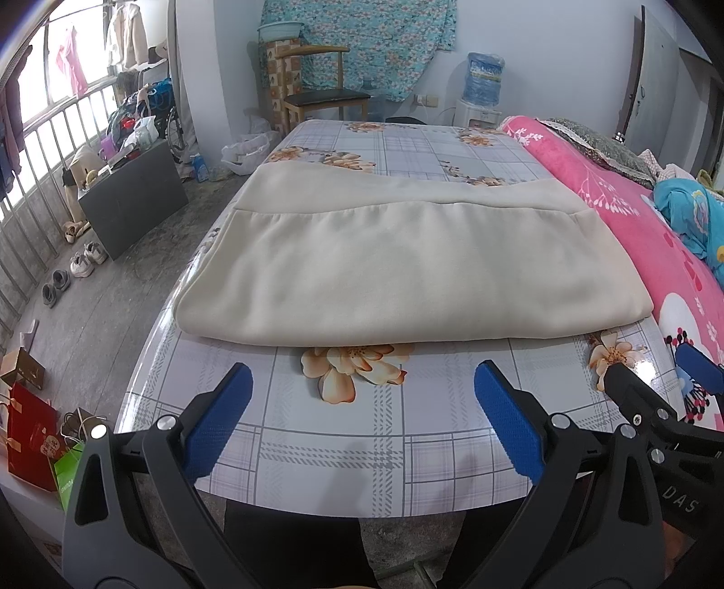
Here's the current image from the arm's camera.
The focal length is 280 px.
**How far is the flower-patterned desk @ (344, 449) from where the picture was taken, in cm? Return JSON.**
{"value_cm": 16.6}

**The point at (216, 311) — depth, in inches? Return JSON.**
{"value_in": 8.4}

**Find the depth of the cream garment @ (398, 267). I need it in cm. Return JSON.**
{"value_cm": 22.4}

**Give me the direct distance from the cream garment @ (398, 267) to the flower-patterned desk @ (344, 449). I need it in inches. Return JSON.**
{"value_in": 5.7}

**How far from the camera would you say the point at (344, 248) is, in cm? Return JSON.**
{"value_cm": 24.5}

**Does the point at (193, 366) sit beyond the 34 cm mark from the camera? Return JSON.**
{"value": false}

